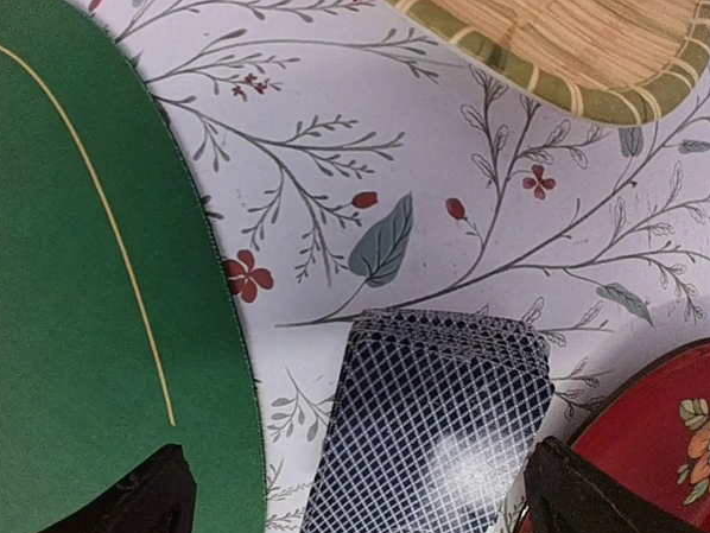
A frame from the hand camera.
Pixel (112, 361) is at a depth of one hundred forty millimetres.
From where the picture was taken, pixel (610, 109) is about ninety-six millimetres away.
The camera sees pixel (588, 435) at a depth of one hundred twenty millimetres.
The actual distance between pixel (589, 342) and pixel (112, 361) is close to one hundred ninety millimetres.
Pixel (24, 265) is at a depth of one hundred thirty-seven millimetres.
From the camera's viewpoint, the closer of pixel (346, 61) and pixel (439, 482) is pixel (439, 482).
